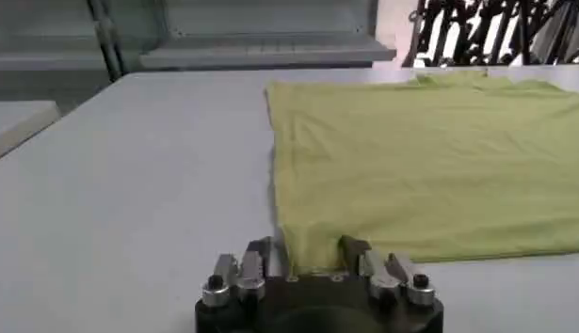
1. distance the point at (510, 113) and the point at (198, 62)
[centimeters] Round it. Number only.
95
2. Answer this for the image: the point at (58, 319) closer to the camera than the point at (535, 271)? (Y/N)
Y
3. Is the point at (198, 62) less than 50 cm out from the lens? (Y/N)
N
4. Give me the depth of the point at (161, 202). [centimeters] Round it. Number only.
27
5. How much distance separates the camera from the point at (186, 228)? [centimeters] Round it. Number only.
24
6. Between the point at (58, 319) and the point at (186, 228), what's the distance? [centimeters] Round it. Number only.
9
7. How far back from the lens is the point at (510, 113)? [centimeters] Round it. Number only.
44
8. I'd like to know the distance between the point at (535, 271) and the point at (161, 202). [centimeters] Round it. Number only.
29
